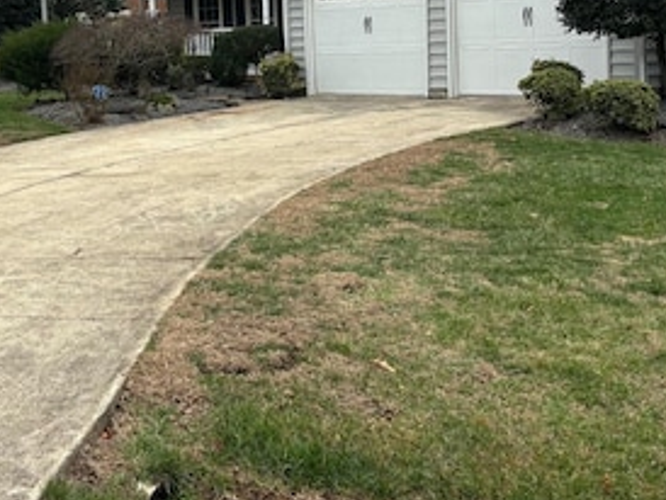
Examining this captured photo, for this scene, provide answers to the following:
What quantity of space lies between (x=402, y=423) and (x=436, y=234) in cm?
286

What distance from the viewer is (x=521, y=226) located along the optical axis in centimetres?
740

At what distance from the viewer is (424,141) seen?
1113 cm

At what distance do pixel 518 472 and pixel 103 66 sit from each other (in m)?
12.2

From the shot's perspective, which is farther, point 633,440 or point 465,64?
point 465,64

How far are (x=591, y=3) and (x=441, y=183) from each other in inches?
204

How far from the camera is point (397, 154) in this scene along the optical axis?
1033 cm

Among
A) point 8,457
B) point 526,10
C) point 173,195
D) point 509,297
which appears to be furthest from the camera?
point 526,10

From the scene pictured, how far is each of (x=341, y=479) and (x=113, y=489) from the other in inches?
34.1

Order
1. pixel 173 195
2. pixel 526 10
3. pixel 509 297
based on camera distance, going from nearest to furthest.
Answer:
pixel 509 297
pixel 173 195
pixel 526 10

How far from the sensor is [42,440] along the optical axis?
394 centimetres

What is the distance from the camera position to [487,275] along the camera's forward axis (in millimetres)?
6269

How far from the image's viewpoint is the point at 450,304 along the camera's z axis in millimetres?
5747

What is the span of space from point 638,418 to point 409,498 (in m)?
1.17

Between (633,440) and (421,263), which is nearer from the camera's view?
(633,440)

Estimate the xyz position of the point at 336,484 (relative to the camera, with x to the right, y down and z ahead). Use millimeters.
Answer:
(4, 849, 4099)

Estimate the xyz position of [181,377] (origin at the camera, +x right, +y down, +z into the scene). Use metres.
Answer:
(-0.66, 0.54, 4.68)

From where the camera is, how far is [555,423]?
4.57m

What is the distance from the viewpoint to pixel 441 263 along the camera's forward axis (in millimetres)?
6498

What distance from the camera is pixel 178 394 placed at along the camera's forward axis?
4534 millimetres

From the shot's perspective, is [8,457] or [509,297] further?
[509,297]

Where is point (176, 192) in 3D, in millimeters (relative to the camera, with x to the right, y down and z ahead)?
(-1298, -471, 8863)

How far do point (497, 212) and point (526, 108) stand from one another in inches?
257
